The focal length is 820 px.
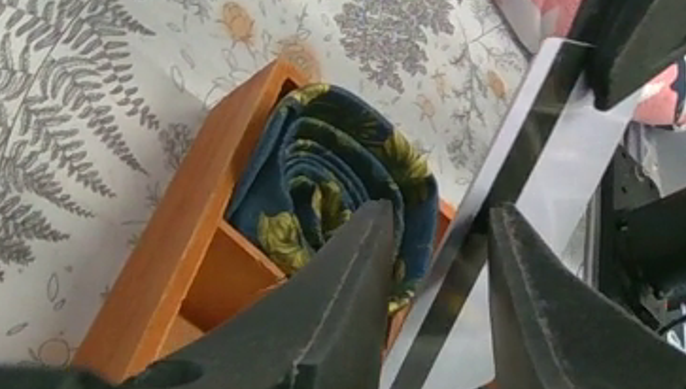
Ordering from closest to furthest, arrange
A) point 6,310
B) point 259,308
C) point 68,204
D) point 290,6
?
point 259,308 → point 6,310 → point 68,204 → point 290,6

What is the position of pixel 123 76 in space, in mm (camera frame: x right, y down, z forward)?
(-87, -48, 337)

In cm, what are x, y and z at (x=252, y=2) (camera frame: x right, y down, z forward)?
(-4.4, -9.7, 40.9)

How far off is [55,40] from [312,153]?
106mm

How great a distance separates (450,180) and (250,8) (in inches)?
5.92

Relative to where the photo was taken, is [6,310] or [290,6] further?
[290,6]

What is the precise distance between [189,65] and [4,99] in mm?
87

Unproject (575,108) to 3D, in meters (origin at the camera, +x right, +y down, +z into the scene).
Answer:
(0.044, -0.016, 0.150)

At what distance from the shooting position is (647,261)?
546 millimetres

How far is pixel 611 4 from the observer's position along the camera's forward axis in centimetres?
14.0

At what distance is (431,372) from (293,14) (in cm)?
29.9

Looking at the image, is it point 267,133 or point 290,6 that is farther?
point 290,6

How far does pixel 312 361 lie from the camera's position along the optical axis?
0.255 ft

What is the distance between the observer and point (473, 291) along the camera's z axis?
158 mm

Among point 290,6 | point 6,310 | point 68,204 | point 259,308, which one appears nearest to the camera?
point 259,308

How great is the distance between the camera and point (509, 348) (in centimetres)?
10.3

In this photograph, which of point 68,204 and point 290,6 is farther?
point 290,6

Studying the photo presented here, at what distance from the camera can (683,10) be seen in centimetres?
14.6

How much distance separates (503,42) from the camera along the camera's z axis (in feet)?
1.92

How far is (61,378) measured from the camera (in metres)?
0.04

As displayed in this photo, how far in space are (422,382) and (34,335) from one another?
0.522ft

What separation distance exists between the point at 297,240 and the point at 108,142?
0.293ft

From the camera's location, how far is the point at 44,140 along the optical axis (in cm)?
30.2
